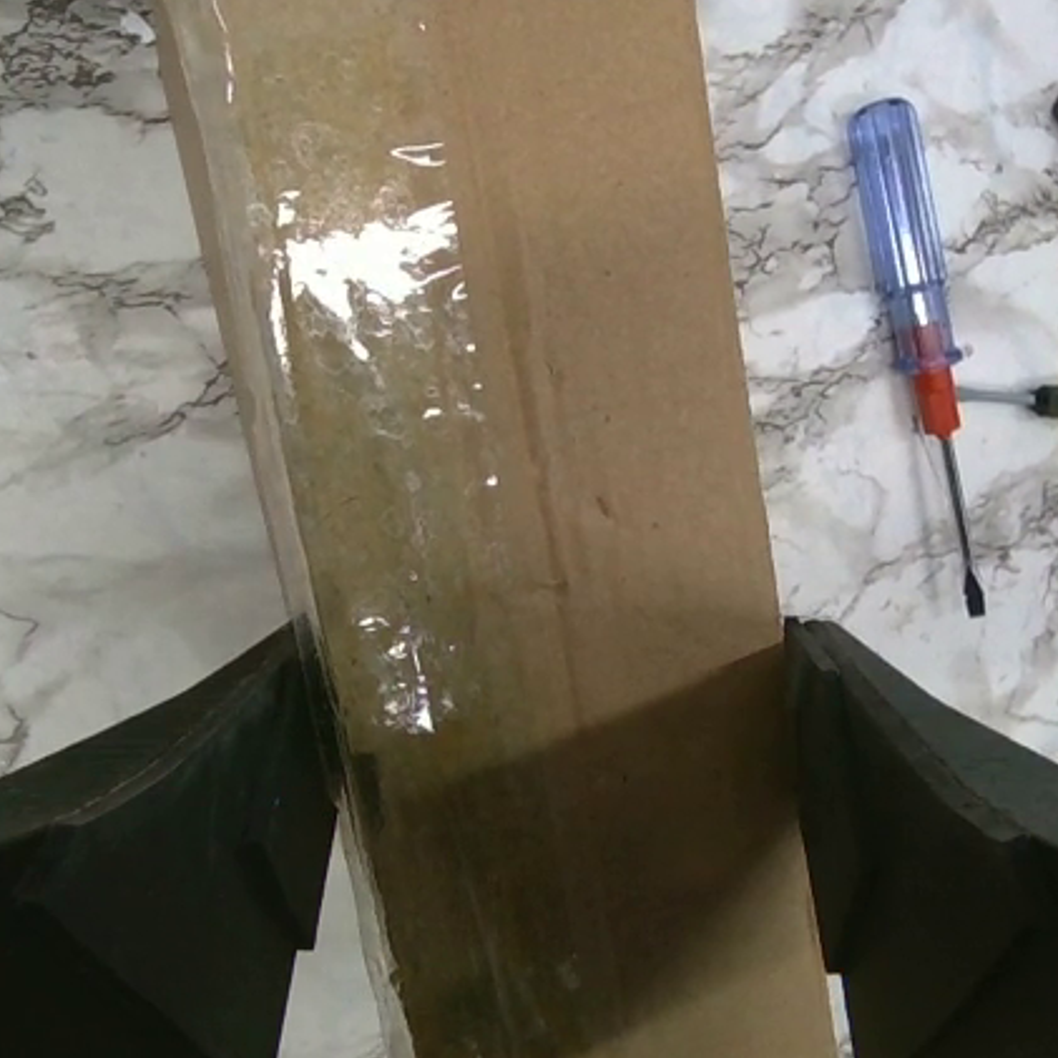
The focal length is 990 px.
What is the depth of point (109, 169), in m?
0.256
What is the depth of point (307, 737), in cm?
11.9
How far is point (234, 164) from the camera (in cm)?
10.6
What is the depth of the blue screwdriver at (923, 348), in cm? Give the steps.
True span ~ 19.4 cm
Edges: (878, 101), (973, 617)
Span in pixels = sqrt((973 - 878)**2 + (617 - 101)**2) = 525 px
Distance = focal length * true span / span in pixels = 990 * 19.4 / 525 = 36.6 cm
